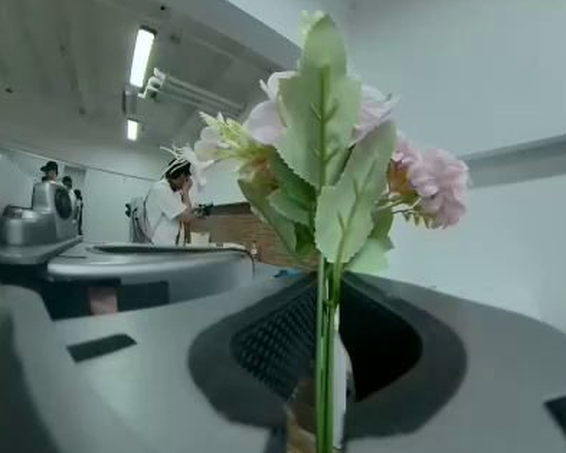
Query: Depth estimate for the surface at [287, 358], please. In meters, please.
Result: It's roughly 0.092 meters from the lens.
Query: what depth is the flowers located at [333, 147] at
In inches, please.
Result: 3.7 inches from the camera.
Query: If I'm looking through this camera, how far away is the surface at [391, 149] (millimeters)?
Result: The surface at [391, 149] sits about 88 millimeters away.
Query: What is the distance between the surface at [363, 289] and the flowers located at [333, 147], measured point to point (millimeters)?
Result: Around 64 millimeters, point to point.
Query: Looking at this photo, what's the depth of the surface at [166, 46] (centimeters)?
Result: Close to 176.2 centimeters.
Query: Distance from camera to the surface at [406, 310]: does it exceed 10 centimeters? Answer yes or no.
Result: No
